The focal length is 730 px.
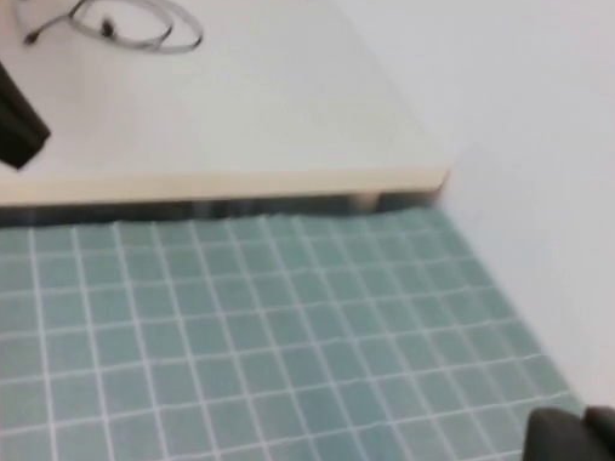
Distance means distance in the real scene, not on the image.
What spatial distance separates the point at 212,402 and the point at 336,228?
0.302m

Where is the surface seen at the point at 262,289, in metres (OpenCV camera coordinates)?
(-0.047, 0.061, 0.756)

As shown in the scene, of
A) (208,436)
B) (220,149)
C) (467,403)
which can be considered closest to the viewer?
(208,436)

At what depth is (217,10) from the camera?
106.5 centimetres

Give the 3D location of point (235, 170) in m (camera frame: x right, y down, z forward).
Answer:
(-0.077, -0.065, 0.791)

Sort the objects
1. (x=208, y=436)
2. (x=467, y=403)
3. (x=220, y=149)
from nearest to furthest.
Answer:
(x=208, y=436) < (x=467, y=403) < (x=220, y=149)

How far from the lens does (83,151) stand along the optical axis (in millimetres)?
762

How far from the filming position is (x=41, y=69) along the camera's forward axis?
0.850 metres

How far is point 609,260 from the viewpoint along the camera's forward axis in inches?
26.40

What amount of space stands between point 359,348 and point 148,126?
340 mm

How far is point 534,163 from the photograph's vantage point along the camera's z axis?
74.9 cm

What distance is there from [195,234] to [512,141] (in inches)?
13.73

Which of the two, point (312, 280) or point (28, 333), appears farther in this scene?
point (312, 280)

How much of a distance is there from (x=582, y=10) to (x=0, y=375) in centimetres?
60.0

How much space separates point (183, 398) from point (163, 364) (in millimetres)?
41

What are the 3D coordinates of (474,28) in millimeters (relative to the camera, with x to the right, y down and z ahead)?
(182, -220, 823)

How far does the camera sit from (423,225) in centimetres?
91.1

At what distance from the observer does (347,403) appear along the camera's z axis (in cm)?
67.0

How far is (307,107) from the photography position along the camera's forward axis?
3.037ft

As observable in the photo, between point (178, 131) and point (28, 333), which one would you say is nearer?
point (28, 333)

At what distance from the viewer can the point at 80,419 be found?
58.7cm

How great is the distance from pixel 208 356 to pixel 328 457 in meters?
0.144

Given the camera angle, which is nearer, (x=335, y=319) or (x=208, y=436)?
(x=208, y=436)
